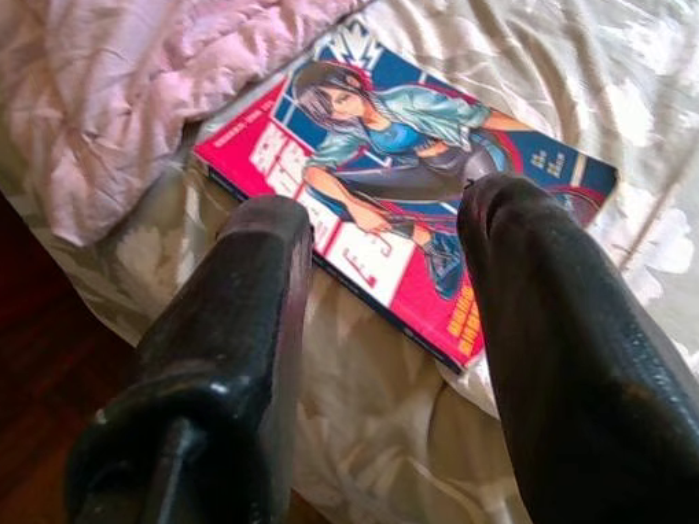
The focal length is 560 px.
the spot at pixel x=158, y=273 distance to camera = 35 cm
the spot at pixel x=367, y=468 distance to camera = 29 cm
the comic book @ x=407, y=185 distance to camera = 32 cm
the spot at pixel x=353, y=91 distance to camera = 36 cm
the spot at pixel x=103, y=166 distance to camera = 34 cm
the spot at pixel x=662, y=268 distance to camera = 30 cm
